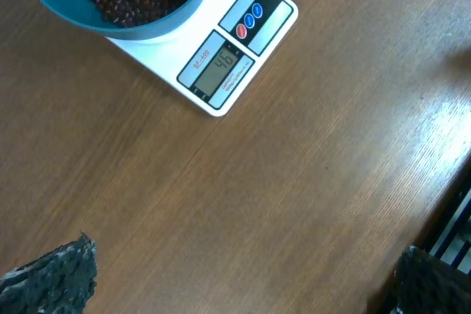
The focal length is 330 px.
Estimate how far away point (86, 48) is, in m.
0.358
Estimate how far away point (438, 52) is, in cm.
37.5
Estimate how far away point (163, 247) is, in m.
0.345
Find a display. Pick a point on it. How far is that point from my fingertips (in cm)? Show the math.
Where the fingertips would meet: at (248, 262), depth ≈ 9.5 cm
Display: at (221, 66), depth ≈ 34.4 cm
Forward = object depth - fingertip depth = 34.4 - 9.5 = 24.9 cm
Right of the fingertips ≈ -3.1 cm
Down from the fingertips ≈ -12.0 cm
Straight-line distance = √(forward² + right² + down²) = √(24.9² + (-3.1)² + (-12.0)²) = 27.8 cm
